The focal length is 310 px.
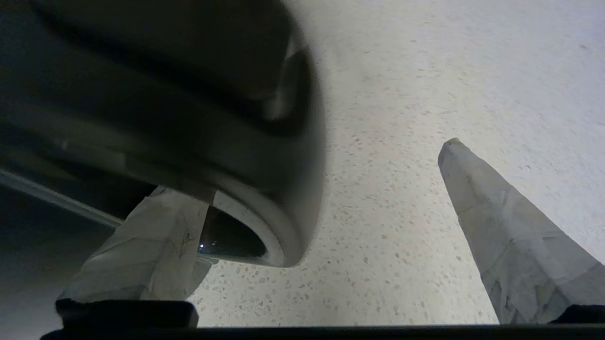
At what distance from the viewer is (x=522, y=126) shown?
0.29 metres

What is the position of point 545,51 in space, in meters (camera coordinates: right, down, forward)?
(0.262, -0.131, 0.326)

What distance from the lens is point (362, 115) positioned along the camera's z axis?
278 mm

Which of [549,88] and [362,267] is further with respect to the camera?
[549,88]

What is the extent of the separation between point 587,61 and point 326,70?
28.7 centimetres

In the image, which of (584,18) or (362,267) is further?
(584,18)

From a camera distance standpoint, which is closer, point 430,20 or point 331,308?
point 331,308

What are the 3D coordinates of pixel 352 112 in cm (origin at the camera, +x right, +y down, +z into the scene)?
(4.5, -5.5, 27.8)

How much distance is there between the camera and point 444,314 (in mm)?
222

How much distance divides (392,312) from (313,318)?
5.8 centimetres

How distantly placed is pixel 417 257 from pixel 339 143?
111mm

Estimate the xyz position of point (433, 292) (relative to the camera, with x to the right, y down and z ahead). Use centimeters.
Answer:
(9.7, 9.1, 22.7)

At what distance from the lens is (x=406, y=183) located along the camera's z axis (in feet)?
0.84

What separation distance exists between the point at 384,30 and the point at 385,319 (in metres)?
0.28

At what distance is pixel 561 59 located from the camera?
323 millimetres

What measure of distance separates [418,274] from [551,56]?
288 millimetres

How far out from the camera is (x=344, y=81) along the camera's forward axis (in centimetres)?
29.0

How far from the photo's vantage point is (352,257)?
0.23 meters

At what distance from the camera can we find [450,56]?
312mm

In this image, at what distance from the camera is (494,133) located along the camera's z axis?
28.3cm

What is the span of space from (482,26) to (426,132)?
16.0 cm
